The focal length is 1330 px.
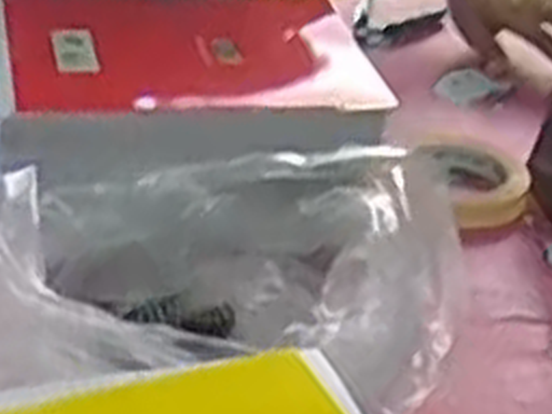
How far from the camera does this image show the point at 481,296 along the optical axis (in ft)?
2.874

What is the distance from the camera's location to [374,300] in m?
0.702

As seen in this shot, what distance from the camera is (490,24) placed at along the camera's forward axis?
4.143 ft

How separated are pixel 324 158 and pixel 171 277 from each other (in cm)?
12.2

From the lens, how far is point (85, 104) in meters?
0.880

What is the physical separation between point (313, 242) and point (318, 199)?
0.027 m

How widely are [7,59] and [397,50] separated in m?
0.433

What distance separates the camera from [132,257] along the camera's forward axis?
80.5 centimetres

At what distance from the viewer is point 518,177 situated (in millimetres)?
998

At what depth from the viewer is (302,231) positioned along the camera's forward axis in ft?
2.689

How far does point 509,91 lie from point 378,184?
1.426 ft

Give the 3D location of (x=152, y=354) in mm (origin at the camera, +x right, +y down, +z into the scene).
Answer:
(-61, 73, 658)

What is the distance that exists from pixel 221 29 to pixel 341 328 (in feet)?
1.135

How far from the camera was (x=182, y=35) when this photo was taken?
0.959 meters

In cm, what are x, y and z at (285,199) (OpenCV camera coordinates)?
(0.6, -0.5, 82.4)

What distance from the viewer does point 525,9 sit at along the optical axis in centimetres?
122.0

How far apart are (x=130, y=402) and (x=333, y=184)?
0.266 m

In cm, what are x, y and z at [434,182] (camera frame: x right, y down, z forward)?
(9.6, -1.5, 80.5)
